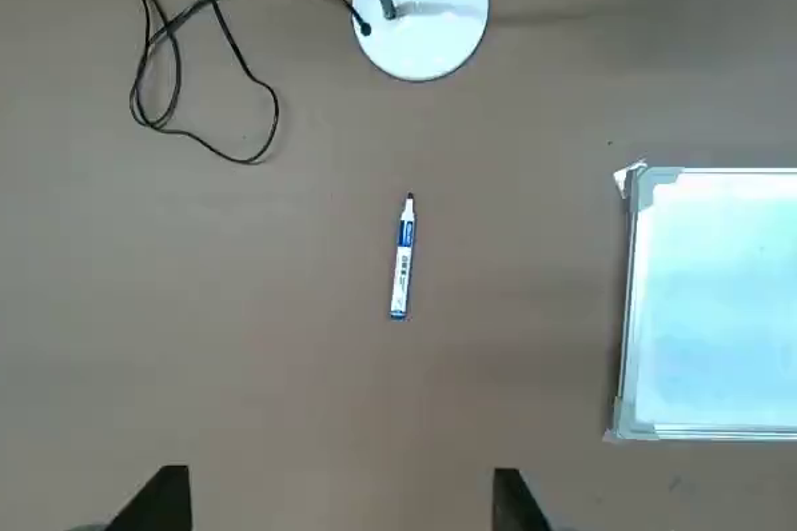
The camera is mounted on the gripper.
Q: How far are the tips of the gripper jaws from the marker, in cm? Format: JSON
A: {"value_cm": 42.1}
